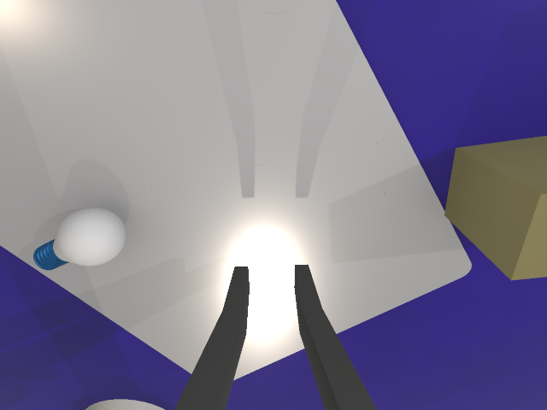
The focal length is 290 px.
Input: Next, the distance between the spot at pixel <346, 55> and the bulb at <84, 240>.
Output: 13.8 cm.
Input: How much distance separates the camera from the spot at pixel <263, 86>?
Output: 12.2 cm.
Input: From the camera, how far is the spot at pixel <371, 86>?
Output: 12.2 cm.
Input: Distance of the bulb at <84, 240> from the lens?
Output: 12.8 cm.
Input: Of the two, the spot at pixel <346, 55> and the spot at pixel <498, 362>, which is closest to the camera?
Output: The spot at pixel <346, 55>.
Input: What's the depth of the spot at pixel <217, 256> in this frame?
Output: 16.6 cm.
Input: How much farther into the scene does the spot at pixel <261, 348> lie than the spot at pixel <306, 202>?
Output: 5.8 cm.
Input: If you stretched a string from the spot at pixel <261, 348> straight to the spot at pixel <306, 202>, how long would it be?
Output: 12.3 cm.
